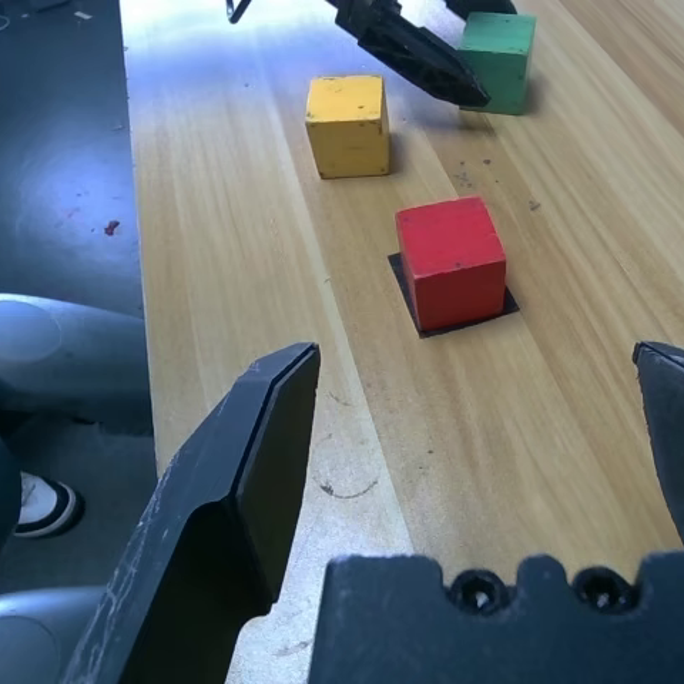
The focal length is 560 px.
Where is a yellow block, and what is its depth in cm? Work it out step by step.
Location: (345, 110)
Opposite edges: (345, 78), (350, 176)
Size in the image = sqrt((350 - 345)**2 + (176 - 78)**2) = 98 px
Real size ~ 5.2 cm
Distance from the camera = focal length * real size / size in the image = 560 * 5.2 / 98 = 29.7 cm
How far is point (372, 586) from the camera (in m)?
0.060
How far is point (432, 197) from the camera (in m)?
0.308
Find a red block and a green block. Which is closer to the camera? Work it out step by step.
Red block: pixel (452, 252), depth ~ 23.6 cm
Green block: pixel (498, 43), depth ~ 31.6 cm
Comparison: 23.6 < 31.6
Closer to the camera: red block
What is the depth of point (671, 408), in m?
0.106
